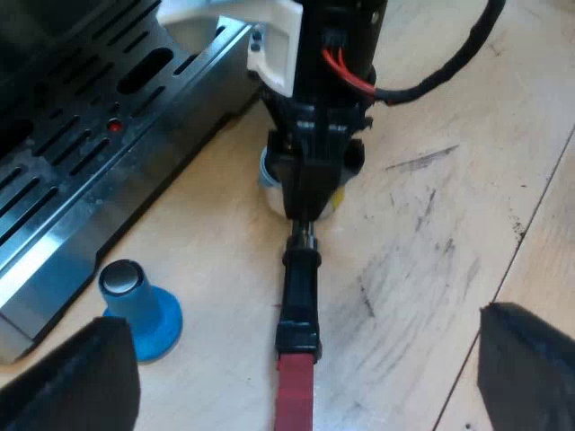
The direct distance between point (403, 58) and the blue tamper @ (141, 310) works out to 13.5 inches.
The direct distance between the metal holder @ (298, 297) and point (549, 345) works out to 9.4 inches.
The direct distance between point (511, 220) and point (60, 231) works out to 12.5 inches.
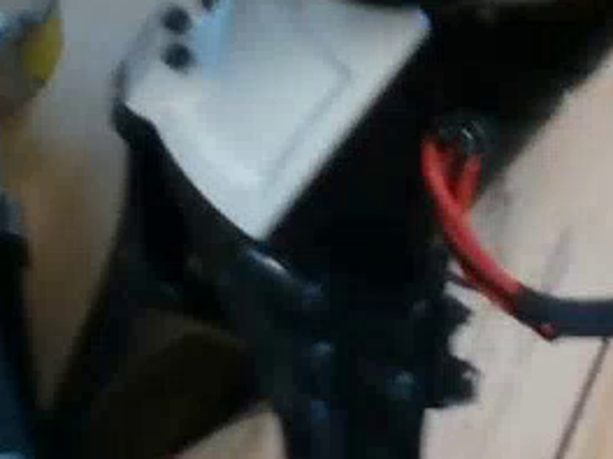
The direct distance between point (12, 300) and point (193, 223) works out to 3.3 inches.
The direct distance between point (537, 249) and point (91, 341) works out to 5.6 inches.
The direct distance between point (152, 448) and point (395, 446) works out to 3.7 inches.
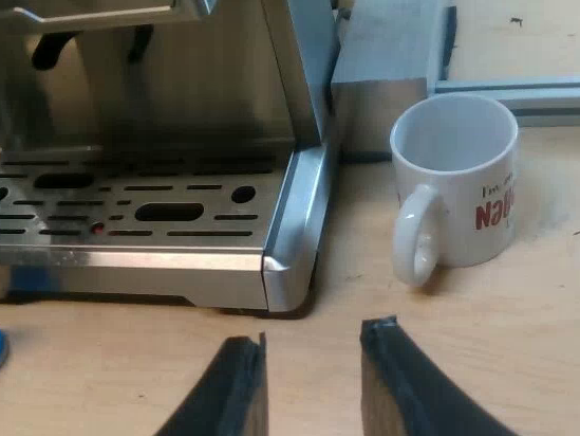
The direct distance between point (31, 158) and the white mug @ (455, 176) works out to 14.9 inches.
The direct distance between point (440, 246) and point (440, 185) works out to 2.4 inches.
The direct distance between point (309, 413) and point (170, 115) works out to 10.2 inches.
